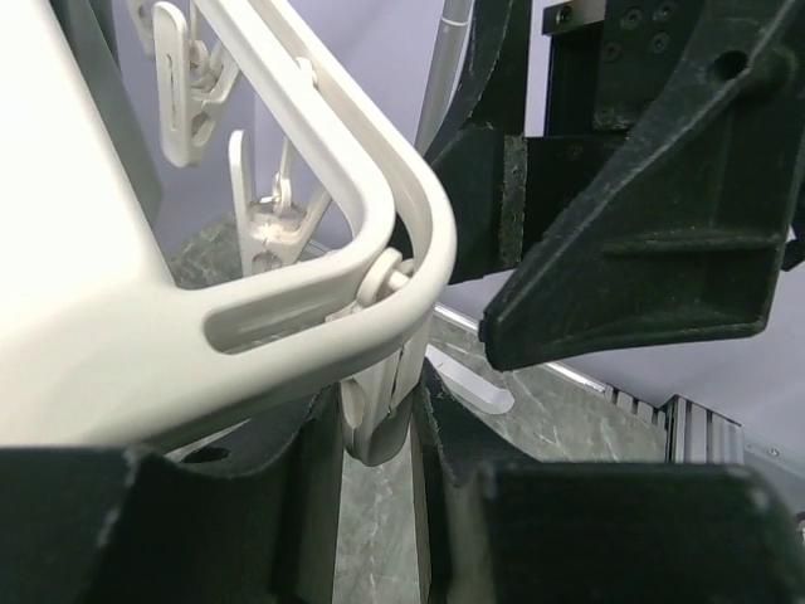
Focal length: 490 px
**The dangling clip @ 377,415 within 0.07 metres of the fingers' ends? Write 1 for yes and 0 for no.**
1

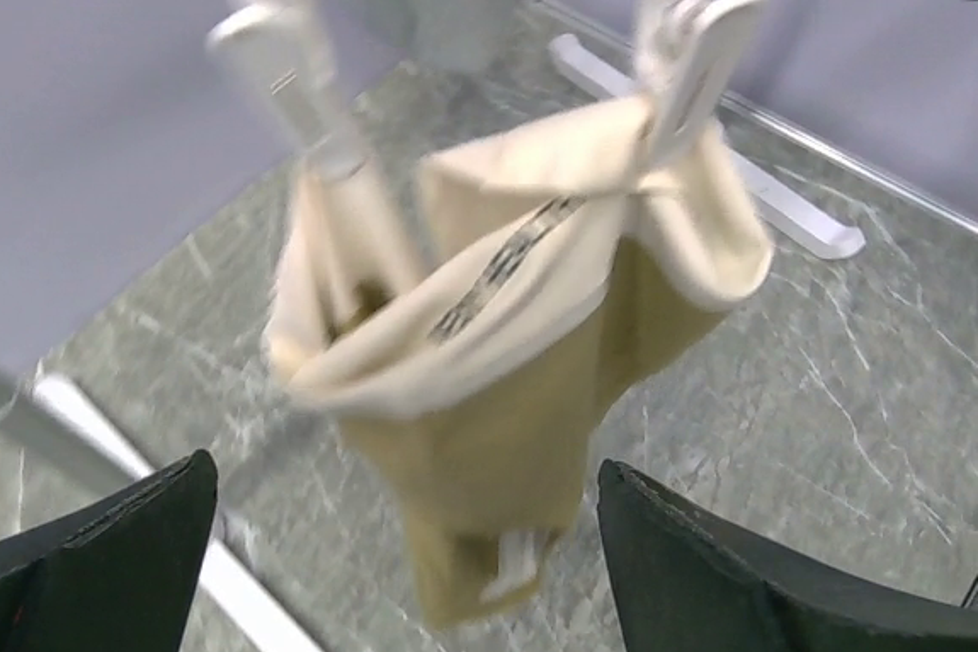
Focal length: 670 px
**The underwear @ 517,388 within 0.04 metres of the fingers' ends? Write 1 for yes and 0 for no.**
0

